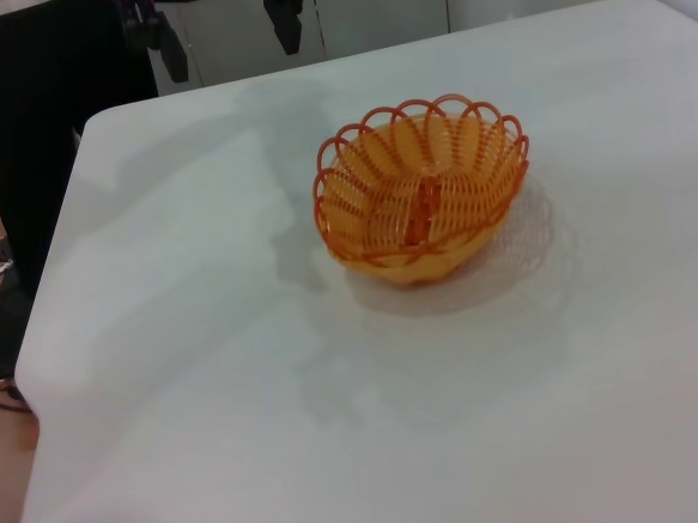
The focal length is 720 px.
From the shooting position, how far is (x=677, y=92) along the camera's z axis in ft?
1.995

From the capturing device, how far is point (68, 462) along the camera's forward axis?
1.243ft

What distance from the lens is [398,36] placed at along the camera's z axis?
5.647ft

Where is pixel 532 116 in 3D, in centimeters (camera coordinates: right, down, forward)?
(15.4, -12.2, 60.7)

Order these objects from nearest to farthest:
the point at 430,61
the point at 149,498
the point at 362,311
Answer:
the point at 149,498
the point at 362,311
the point at 430,61

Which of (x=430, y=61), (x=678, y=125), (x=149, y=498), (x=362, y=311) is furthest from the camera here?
(x=430, y=61)

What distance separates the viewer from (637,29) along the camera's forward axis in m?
0.725

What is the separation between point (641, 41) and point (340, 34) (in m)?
1.122

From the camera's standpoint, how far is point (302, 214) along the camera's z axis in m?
0.536

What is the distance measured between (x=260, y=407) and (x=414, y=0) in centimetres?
145.1

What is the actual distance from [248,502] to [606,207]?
308 millimetres

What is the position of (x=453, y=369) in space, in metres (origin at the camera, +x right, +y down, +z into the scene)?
(0.057, 0.059, 0.396)

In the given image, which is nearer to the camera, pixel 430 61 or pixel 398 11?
pixel 430 61

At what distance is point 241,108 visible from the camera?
698mm

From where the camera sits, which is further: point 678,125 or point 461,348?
point 678,125

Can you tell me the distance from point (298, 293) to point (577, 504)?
213 millimetres

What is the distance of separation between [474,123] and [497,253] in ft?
0.360

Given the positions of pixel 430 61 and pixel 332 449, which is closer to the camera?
pixel 332 449

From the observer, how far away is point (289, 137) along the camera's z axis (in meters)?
0.636

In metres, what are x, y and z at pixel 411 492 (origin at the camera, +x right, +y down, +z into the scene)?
(0.029, 0.107, 0.338)

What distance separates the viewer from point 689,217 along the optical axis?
0.474m

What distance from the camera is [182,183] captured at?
0.595 metres

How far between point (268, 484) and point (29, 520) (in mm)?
116
